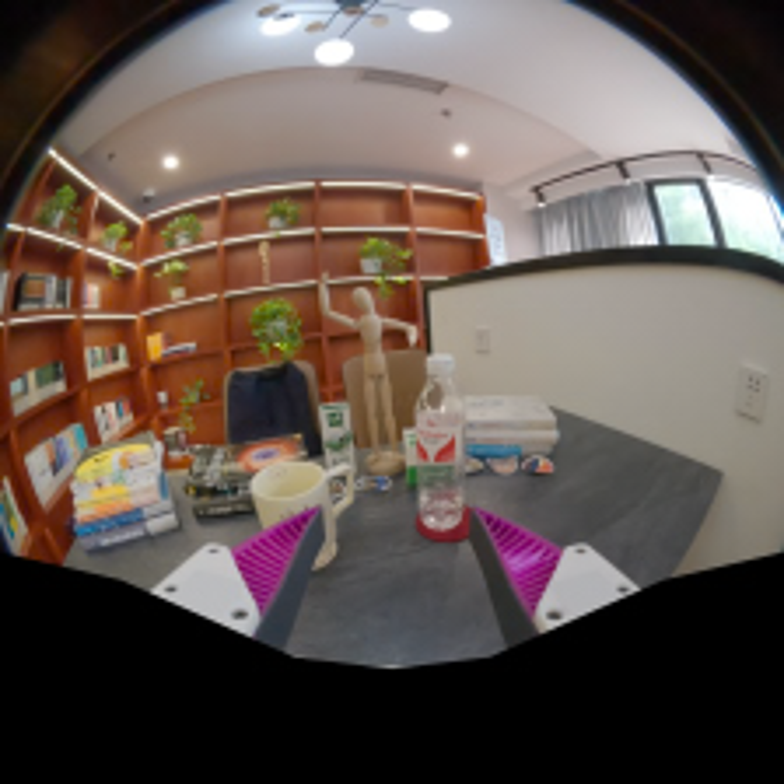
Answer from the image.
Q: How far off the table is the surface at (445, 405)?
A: 17.4 cm
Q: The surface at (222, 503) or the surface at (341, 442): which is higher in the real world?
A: the surface at (341, 442)
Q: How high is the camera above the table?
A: 27.6 cm
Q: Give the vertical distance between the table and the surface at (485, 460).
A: 0.0 cm
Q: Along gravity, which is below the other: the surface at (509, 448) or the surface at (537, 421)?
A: the surface at (509, 448)
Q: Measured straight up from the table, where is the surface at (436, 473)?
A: 9.3 cm
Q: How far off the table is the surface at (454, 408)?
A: 17.0 cm
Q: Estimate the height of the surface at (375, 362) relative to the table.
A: 19.9 cm
